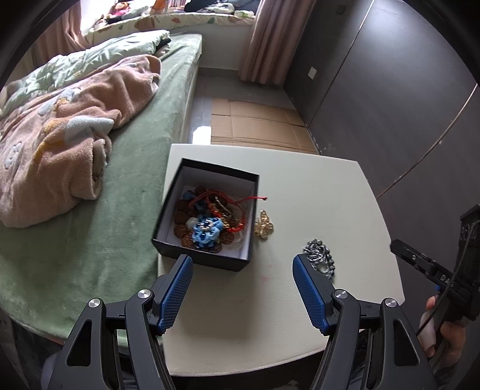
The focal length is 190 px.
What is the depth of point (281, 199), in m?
0.296
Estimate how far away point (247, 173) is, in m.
0.231
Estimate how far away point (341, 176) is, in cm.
35.7
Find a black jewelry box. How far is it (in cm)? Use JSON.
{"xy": [207, 222], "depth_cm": 20.4}
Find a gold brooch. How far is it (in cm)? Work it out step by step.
Pixel: (263, 229)
Edges: (258, 237), (268, 217)
Size in pixels = √((268 − 258)² + (237 − 217)²) = 22 px
True size ≈ 3.3 cm
Distance = focal length × true size ÷ size in pixels = 190 × 3.3 ÷ 22 = 28.5 cm
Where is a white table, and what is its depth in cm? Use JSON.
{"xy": [330, 192], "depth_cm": 32.7}
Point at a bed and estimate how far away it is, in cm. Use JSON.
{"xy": [135, 180], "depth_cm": 25.8}
